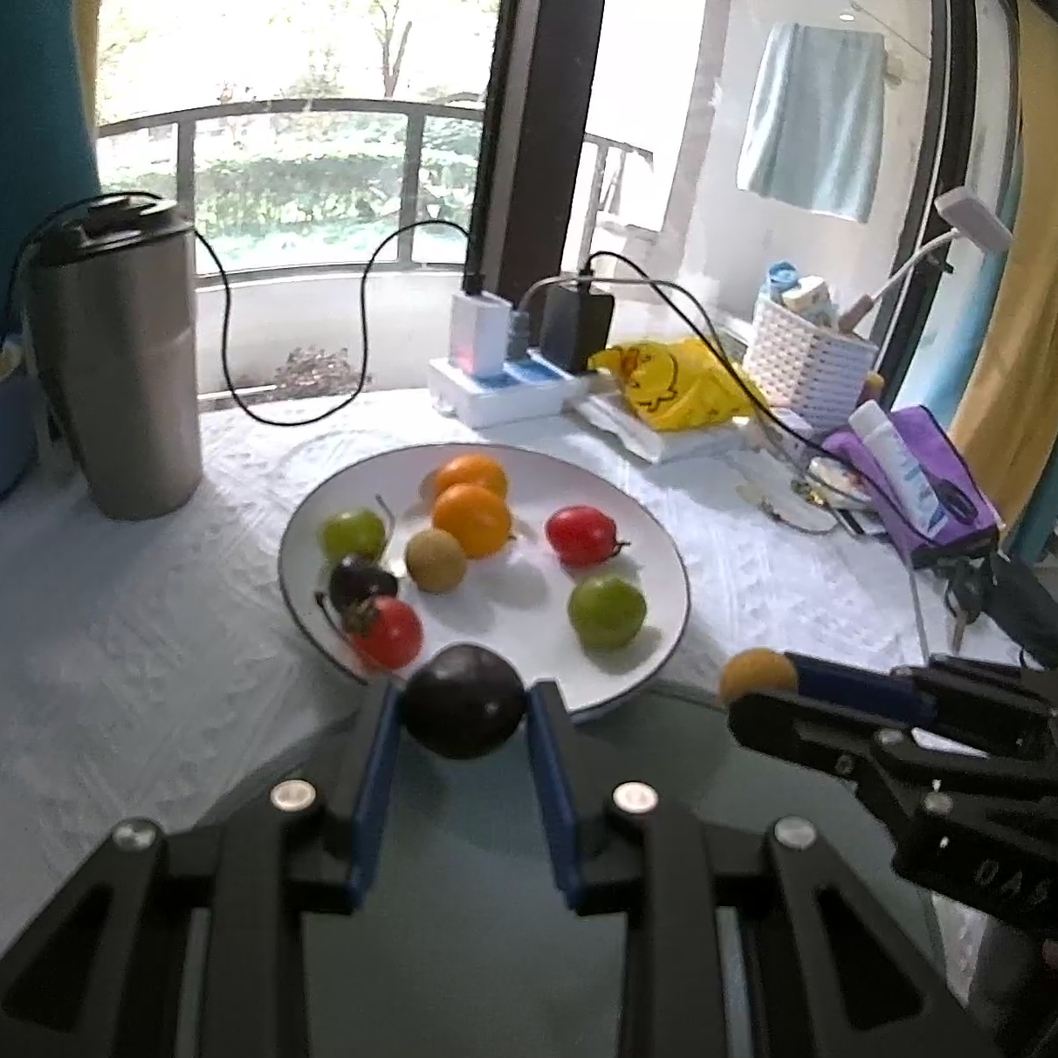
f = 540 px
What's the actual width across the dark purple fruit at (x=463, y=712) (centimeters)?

2.7 cm

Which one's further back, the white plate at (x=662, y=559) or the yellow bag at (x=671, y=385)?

The yellow bag

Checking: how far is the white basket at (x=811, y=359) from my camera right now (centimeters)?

35.8 cm

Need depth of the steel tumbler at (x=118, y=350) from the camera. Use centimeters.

19.6 cm

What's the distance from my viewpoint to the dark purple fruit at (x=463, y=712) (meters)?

0.112 m

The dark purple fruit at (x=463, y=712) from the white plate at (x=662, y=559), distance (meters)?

0.160 m

